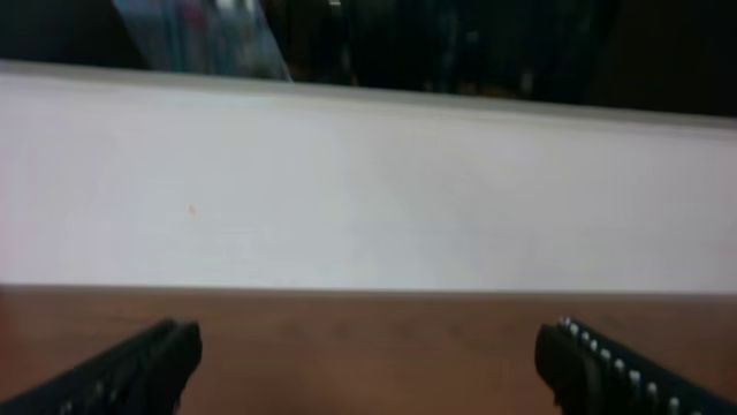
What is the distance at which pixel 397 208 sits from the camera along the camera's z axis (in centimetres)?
64.8

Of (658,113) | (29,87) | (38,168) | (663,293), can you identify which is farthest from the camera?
(663,293)

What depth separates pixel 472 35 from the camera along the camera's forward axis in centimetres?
58.6

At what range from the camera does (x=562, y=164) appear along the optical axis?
641 millimetres

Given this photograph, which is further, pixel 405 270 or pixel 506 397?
pixel 405 270

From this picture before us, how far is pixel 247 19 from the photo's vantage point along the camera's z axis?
53.7cm

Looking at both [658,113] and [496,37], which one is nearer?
[496,37]

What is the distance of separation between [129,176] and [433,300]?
22.73 inches

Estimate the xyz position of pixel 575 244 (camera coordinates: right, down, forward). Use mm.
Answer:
(392, 71, 718)

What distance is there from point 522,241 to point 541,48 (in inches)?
13.27

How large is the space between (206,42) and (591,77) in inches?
24.70

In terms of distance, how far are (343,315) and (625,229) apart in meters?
0.564

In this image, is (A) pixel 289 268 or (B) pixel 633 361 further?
(A) pixel 289 268

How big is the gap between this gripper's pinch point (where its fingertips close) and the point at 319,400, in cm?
50.3

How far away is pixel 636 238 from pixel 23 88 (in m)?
1.049

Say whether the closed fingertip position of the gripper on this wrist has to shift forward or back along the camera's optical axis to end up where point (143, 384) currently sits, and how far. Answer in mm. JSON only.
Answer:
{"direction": "back", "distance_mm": 17}

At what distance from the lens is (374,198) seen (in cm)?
63.7

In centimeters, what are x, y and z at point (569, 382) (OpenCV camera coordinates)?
(4.7, 4.1, 8.8)

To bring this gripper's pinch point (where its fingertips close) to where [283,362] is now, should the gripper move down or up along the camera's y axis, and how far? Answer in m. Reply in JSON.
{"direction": "down", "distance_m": 0.207}

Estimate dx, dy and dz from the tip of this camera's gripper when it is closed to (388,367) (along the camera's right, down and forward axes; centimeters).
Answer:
(2.8, 21.9, 49.7)

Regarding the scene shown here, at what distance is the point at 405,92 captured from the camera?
0.600m

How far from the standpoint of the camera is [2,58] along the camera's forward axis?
524 millimetres

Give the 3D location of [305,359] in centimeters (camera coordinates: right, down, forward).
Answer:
(-10.5, 23.9, 59.1)

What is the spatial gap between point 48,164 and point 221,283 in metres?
0.323

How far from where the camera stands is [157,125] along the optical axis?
21.78 inches

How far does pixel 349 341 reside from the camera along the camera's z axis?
63.0 centimetres

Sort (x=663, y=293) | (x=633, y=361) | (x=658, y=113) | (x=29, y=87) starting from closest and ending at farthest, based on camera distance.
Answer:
1. (x=633, y=361)
2. (x=29, y=87)
3. (x=658, y=113)
4. (x=663, y=293)
